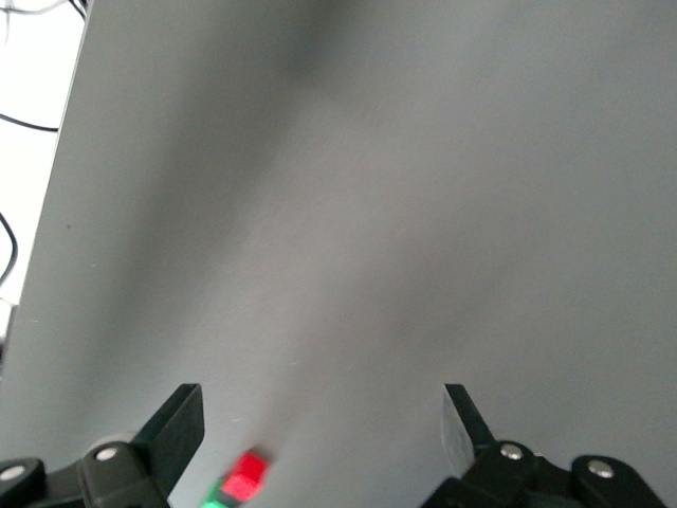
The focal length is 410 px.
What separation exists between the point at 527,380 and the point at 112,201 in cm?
48.1

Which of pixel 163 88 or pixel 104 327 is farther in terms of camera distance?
pixel 104 327

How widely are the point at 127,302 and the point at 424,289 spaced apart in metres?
0.334

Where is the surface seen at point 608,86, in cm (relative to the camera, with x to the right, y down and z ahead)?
(21.9, -13.8, 33.1)

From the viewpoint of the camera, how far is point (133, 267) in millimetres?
447

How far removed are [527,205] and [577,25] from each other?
147 millimetres

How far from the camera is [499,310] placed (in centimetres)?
41.7

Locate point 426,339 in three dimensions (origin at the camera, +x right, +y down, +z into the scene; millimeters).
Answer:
(92, 90, 440)

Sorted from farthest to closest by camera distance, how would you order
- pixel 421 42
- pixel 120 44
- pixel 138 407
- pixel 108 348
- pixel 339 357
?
pixel 138 407 > pixel 108 348 > pixel 339 357 > pixel 120 44 > pixel 421 42

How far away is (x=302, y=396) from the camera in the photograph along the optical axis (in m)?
0.490

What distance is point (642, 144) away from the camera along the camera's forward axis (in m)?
0.345

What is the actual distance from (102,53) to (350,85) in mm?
227

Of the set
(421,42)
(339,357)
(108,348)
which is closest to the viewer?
(421,42)

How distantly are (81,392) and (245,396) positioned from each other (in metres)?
0.223

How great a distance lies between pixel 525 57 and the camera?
330 mm

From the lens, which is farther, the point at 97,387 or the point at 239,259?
the point at 97,387

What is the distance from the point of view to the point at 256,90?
1.193 ft

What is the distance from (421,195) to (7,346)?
0.540 meters

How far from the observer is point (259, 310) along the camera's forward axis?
1.478 ft

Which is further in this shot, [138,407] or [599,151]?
[138,407]

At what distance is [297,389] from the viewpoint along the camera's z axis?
0.487 metres

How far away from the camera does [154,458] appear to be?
117 millimetres

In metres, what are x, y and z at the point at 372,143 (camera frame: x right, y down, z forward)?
(0.028, -0.101, 0.369)
